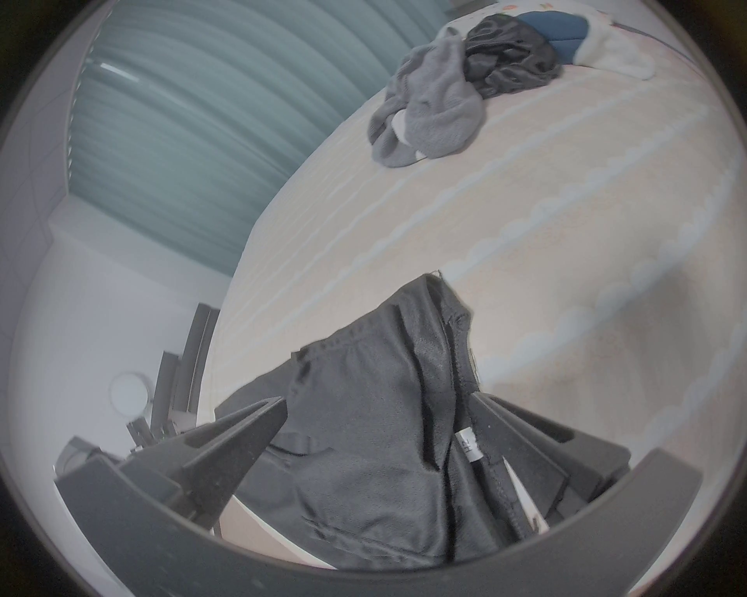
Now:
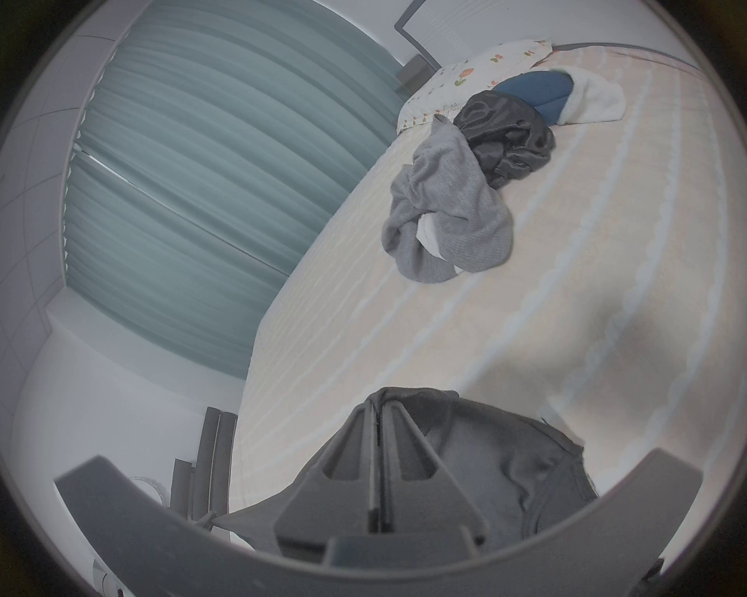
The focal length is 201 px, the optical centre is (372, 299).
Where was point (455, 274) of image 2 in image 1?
[417, 160]
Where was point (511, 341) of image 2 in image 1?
[437, 210]
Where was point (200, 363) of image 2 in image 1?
[196, 259]
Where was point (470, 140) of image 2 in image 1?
[469, 49]
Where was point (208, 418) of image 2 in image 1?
[198, 314]
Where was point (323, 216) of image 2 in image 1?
[335, 118]
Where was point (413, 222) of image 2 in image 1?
[395, 113]
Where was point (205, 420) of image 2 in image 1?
[195, 316]
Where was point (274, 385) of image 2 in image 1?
[254, 268]
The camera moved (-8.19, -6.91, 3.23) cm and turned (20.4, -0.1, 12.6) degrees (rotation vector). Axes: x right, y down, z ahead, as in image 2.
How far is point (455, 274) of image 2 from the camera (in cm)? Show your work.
Same point in image 1: (417, 160)
Lens distortion: too large to triangulate
Estimated depth ≈ 25.0 cm
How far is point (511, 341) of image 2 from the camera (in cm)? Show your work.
Same point in image 1: (437, 210)
Lens distortion: too large to triangulate
Estimated depth ≈ 16.7 cm
